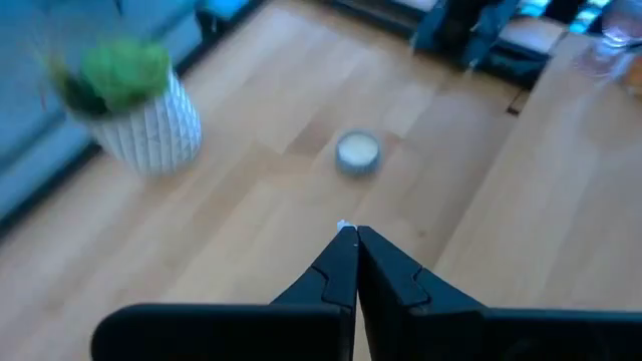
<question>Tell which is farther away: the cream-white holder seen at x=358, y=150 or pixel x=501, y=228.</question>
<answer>The cream-white holder seen at x=358, y=150</answer>
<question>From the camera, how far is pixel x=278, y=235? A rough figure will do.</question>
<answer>~44 centimeters</answer>
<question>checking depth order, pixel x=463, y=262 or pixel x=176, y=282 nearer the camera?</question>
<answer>Pixel x=463, y=262</answer>
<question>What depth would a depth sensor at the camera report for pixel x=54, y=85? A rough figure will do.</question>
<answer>~36 centimeters</answer>
